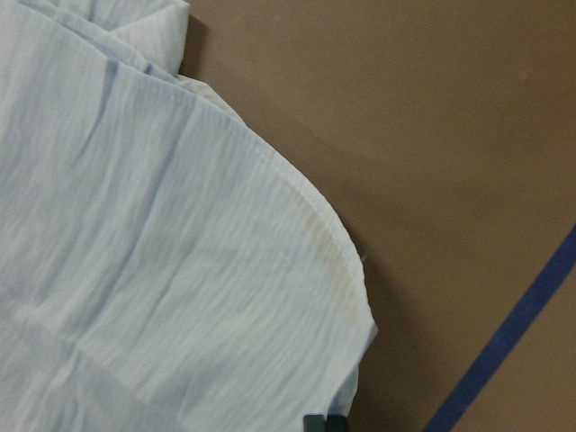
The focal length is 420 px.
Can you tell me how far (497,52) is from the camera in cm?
19.4

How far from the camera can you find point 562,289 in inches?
7.33

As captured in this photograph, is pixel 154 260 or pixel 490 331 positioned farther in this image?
pixel 154 260

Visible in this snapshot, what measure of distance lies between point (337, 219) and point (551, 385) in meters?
0.12

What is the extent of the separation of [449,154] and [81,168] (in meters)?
0.20

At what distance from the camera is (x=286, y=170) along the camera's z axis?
21.4 cm

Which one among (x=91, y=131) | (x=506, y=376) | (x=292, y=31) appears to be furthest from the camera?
(x=91, y=131)

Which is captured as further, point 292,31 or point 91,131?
point 91,131

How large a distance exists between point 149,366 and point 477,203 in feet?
0.62

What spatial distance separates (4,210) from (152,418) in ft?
0.51

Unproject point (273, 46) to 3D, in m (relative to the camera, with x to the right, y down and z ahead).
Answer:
(-0.008, -0.089, 0.220)

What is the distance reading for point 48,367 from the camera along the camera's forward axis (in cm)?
24.6

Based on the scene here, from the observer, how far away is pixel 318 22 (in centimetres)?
21.5

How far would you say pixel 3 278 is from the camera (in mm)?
257

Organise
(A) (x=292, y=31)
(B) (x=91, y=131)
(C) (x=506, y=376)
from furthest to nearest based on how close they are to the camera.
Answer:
1. (B) (x=91, y=131)
2. (A) (x=292, y=31)
3. (C) (x=506, y=376)

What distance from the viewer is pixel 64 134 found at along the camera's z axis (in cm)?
24.8

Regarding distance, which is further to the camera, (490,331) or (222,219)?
(222,219)

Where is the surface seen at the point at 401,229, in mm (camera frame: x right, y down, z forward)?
(55, 7, 204)

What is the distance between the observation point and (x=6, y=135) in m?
0.26

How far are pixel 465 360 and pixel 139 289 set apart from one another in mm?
173

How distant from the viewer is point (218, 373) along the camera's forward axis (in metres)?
0.22

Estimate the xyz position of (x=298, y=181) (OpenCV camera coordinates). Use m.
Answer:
(0.005, -0.017, 0.212)

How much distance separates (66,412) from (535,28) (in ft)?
1.05
